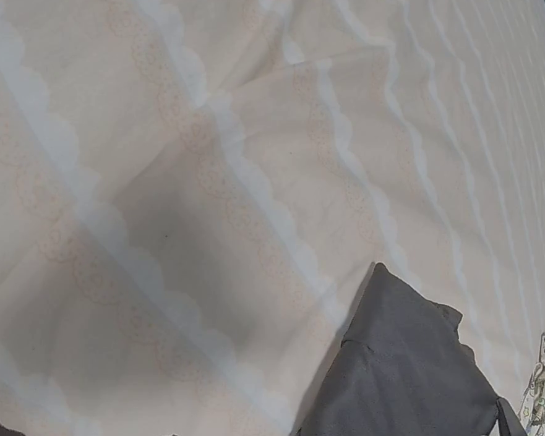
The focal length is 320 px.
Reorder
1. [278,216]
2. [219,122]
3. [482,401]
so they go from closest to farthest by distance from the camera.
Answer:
[219,122] → [278,216] → [482,401]

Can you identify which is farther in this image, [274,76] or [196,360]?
[274,76]

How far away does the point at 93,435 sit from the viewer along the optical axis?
0.124m

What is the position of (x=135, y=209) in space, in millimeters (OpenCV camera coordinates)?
(-63, -5, 146)

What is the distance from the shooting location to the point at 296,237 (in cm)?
19.2

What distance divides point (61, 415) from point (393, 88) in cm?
30.6

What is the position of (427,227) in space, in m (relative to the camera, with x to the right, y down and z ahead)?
(0.134, 0.005, 0.262)

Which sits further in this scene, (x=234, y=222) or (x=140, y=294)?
(x=234, y=222)

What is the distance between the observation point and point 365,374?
0.177 meters

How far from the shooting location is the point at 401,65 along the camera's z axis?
0.258 m

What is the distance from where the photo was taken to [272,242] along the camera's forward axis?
0.601 feet

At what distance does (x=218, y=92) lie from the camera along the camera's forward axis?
0.561ft

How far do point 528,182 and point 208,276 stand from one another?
540mm

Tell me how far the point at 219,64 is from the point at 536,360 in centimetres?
71.8

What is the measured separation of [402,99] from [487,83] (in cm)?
22.0

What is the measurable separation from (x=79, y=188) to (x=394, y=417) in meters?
0.232

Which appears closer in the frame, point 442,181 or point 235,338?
point 235,338

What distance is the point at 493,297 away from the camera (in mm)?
341

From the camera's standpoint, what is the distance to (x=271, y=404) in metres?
0.170

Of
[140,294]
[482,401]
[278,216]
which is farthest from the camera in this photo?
[482,401]

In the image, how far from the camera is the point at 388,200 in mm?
235

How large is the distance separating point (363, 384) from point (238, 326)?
0.287ft

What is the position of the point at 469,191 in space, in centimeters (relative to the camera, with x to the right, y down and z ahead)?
(21.2, -3.7, 31.3)
